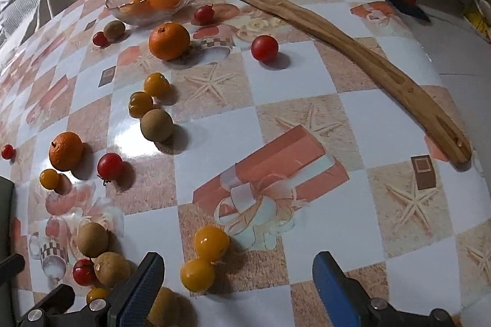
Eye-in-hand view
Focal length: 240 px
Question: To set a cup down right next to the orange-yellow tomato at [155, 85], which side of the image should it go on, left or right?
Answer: left

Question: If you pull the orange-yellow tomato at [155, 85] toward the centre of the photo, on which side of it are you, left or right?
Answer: right

